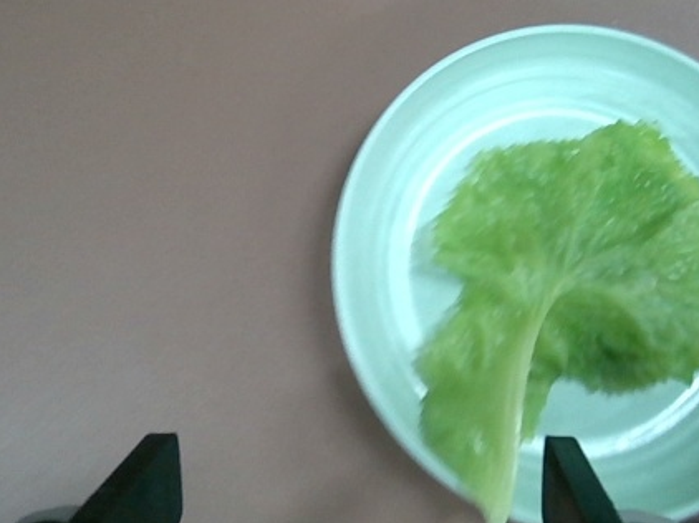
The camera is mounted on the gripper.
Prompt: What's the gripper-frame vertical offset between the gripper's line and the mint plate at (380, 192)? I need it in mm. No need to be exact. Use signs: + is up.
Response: 70

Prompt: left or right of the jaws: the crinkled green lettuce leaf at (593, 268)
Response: right

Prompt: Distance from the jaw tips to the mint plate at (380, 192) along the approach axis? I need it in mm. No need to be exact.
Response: 95

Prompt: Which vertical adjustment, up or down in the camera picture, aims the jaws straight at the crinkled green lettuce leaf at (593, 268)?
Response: up

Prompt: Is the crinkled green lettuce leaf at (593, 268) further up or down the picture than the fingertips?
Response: up

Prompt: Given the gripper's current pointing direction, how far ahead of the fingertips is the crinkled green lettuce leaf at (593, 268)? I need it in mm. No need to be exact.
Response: 86

